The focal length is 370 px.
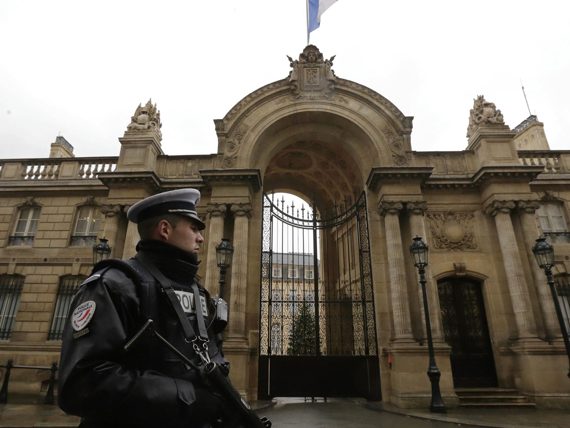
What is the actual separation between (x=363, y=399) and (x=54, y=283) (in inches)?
553

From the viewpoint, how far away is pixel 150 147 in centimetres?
1690

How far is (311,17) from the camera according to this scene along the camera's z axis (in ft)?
64.3

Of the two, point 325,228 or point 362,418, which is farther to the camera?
point 325,228

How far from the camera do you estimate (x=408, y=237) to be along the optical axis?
1552 centimetres

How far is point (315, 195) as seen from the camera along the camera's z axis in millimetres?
23123

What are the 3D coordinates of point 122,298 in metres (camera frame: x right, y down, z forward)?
(-0.85, 0.44, 1.95)

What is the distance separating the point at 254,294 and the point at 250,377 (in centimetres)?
311

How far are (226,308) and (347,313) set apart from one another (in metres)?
16.0

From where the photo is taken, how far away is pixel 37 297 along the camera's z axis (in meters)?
16.3

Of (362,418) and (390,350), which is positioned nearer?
(362,418)

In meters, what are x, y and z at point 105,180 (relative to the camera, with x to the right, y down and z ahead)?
(-7.80, -1.46, 16.09)

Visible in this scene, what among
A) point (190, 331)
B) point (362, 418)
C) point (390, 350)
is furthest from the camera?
point (390, 350)

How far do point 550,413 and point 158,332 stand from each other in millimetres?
13758

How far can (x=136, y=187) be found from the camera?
52.9ft

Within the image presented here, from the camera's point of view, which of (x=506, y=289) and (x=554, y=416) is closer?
(x=554, y=416)

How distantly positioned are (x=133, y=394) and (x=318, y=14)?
21.0 m

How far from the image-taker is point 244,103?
57.1ft

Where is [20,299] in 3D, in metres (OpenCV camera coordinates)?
(-11.75, 3.77, 16.47)

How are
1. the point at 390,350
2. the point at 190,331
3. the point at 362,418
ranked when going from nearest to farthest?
1. the point at 190,331
2. the point at 362,418
3. the point at 390,350

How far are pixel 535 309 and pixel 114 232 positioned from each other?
17.1 m

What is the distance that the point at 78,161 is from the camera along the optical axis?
18.7 meters

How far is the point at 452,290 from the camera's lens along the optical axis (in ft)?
51.6
